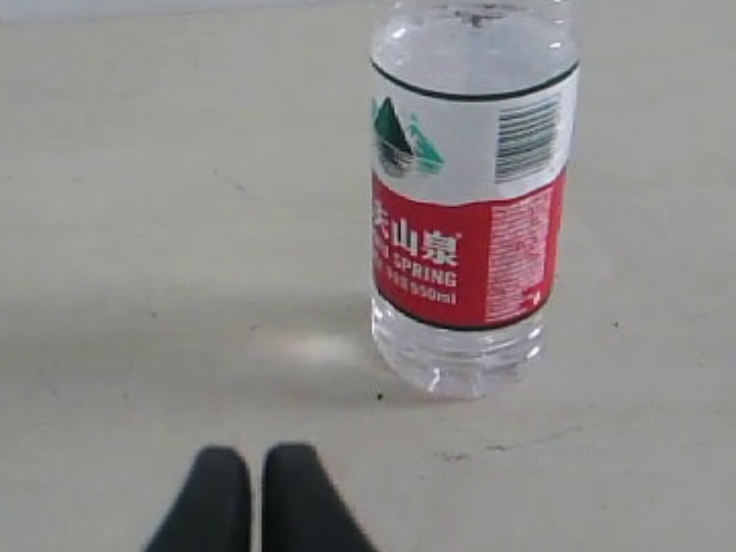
The picture puts the spot at pixel column 712, row 199 at a depth of 18 in.
The distance between the lens and the spot at pixel column 207, row 307 is 16 in.
The estimated distance from the spot at pixel column 411, row 54 to the spot at pixel column 68, row 371 is 7 in.
